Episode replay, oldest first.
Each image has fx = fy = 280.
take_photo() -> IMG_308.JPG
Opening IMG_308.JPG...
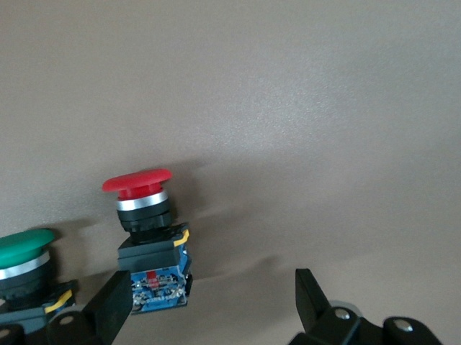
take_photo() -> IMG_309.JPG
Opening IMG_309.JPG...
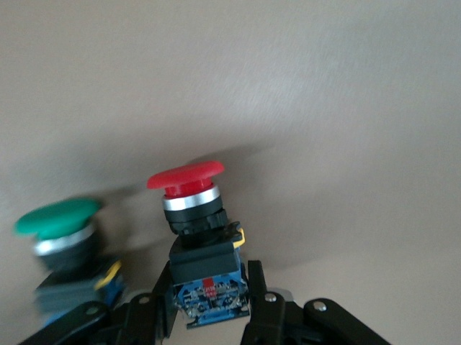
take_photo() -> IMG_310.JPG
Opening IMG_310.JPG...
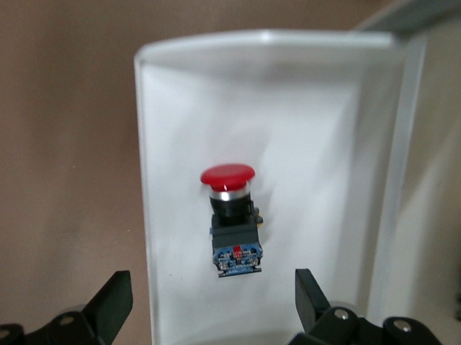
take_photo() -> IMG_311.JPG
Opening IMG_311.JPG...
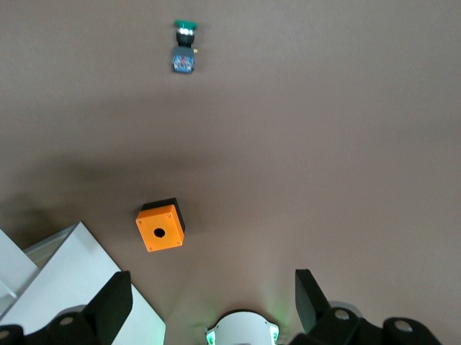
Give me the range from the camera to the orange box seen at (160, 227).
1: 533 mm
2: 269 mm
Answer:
1
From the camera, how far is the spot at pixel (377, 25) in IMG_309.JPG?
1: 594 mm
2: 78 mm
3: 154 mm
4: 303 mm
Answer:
3
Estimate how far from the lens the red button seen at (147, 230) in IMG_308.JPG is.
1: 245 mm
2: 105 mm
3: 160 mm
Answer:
3
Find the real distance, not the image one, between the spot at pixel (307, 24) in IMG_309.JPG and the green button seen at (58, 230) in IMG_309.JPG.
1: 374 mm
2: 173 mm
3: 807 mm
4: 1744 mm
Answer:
2
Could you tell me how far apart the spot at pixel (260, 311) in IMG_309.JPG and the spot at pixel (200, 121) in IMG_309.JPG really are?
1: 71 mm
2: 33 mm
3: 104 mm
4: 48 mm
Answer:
3
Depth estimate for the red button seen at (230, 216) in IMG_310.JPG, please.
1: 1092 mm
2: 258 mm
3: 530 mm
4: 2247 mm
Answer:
2
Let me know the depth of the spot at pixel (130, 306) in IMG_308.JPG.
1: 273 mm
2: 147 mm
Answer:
2
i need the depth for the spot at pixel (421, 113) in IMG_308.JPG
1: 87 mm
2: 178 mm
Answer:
2
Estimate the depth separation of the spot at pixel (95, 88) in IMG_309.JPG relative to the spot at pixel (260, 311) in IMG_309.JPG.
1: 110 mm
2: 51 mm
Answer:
2
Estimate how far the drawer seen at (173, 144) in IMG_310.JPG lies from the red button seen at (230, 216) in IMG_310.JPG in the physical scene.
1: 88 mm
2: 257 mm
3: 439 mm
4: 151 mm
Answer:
1
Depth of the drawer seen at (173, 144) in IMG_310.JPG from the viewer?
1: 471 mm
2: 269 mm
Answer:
2
